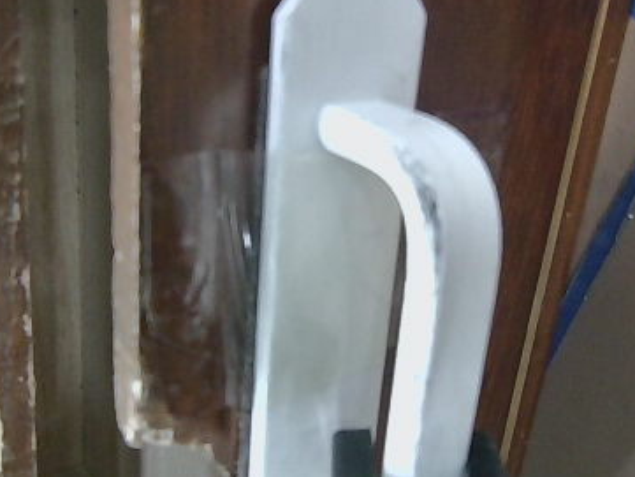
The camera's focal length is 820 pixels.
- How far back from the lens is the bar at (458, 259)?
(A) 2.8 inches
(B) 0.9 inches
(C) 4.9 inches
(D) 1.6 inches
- C
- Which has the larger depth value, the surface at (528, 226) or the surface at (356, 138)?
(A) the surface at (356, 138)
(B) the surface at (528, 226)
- B
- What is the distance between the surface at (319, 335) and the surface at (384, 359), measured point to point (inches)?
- 0.6 inches
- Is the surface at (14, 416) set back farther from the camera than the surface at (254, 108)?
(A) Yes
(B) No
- A
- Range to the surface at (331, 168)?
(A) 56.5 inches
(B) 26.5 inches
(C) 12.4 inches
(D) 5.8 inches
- D
